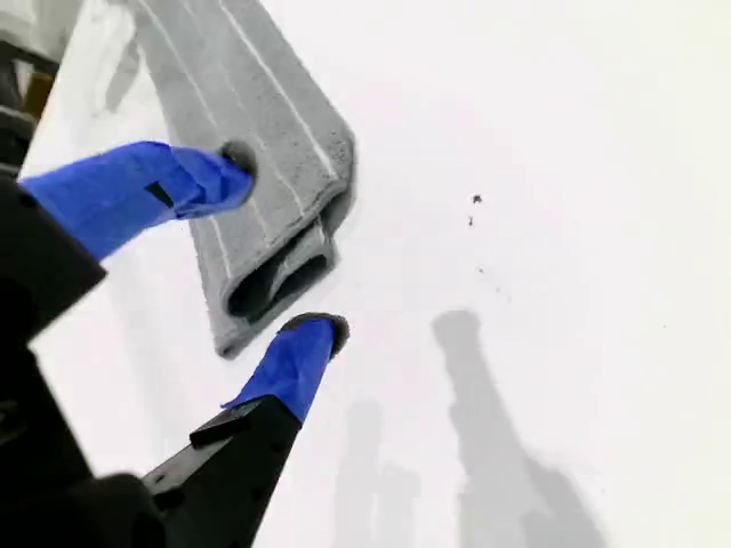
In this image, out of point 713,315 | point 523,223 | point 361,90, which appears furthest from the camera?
point 361,90

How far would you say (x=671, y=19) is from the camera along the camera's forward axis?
0.164m

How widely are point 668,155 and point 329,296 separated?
15.9 cm

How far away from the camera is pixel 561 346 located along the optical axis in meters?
0.176

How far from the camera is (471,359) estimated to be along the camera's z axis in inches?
7.85

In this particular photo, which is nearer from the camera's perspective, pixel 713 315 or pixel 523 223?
pixel 713 315

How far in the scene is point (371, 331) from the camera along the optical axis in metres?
0.238

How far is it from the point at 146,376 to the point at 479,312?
28.9 cm

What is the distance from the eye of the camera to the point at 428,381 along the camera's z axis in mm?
211

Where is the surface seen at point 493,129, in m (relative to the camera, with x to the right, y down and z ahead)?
(0.050, -0.058, 0.208)

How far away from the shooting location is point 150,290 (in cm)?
41.6

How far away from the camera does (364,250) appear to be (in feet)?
0.819

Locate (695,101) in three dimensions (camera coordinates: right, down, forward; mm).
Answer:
(99, -53, 158)

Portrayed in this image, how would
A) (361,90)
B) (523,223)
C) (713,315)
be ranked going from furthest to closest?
(361,90) → (523,223) → (713,315)

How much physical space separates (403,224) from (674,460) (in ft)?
0.447

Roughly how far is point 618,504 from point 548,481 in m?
0.022

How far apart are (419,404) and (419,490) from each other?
0.033 m

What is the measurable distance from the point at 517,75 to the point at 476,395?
125mm

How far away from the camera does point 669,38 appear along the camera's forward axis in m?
0.164

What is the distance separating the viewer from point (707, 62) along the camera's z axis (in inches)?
6.14

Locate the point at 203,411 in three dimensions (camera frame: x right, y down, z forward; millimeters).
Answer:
(-103, 86, 322)

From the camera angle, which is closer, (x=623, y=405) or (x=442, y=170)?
(x=623, y=405)

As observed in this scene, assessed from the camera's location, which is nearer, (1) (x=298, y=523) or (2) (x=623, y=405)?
(2) (x=623, y=405)
